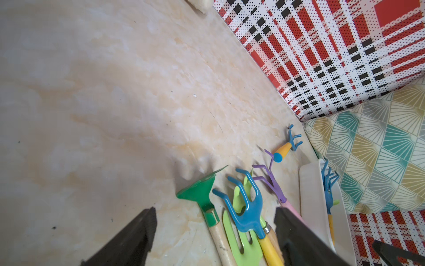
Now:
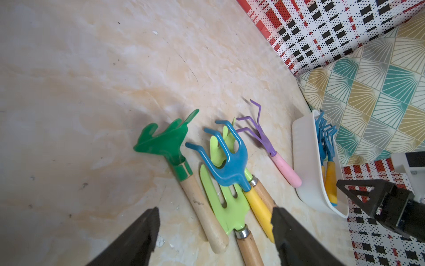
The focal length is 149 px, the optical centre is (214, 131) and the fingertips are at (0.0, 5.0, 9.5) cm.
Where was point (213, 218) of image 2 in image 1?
[234, 264]
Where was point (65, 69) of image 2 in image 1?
[137, 131]
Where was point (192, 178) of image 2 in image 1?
[219, 225]
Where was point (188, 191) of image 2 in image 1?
[215, 236]
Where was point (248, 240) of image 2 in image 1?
out of view
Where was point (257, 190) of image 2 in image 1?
[270, 237]
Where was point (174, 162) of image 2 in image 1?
[205, 208]
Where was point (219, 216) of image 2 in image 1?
[238, 261]
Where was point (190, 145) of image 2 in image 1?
[217, 192]
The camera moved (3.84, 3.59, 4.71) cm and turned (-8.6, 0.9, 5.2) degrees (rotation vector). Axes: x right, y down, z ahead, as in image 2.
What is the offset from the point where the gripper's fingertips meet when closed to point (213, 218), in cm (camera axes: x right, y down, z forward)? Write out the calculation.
Match in image 1: (234, 264)
Lens distortion: small
With the camera's turn undone = (234, 264) rotated by (8.6, -0.9, -5.2) degrees = (239, 226)
Disparity in x = 239 − 213 = 26 px
Pixels from centre = 239 − 214 = 25 px
Depth = (focal length × move right − pixels from centre × move ahead) ÷ disparity = (149 × 3.84 − 25 × 4.71) ÷ 26 = (572.16 − 117.75) ÷ 26 = 454.41 ÷ 26 = 17.5 cm
Right of the camera ≈ -0.1 cm
Down from the camera ≈ 9.6 cm
From the fingertips = (right, down, depth) − fingertips = (-0.1, 9.6, 17.5) − (0.0, 5.0, 9.5) = (-0.1, 4.6, 8.0) cm
Between the fingers? no
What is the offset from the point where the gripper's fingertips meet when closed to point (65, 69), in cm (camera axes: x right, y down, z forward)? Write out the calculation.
Match in image 1: (137, 131)
Lens distortion: small
With the camera's turn undone = (137, 131) rotated by (8.6, -0.9, -5.2) degrees = (133, 116)
Disparity in x = 133 − 65 = 68 px
Pixels from centre = 133 − 214 = -81 px
Depth = (focal length × move right − pixels from centre × move ahead) ÷ disparity = (149 × 3.84 − (-81) × 4.71) ÷ 68 = (572.16 − (-381.51)) ÷ 68 = 953.67 ÷ 68 = 14.0 cm
Right of the camera ≈ -14.0 cm
Down from the camera ≈ -5.5 cm
From the fingertips = (right, down, depth) − fingertips = (-14.0, -5.5, 14.0) − (0.0, 5.0, 9.5) = (-14.0, -10.5, 4.5) cm
Between the fingers? no
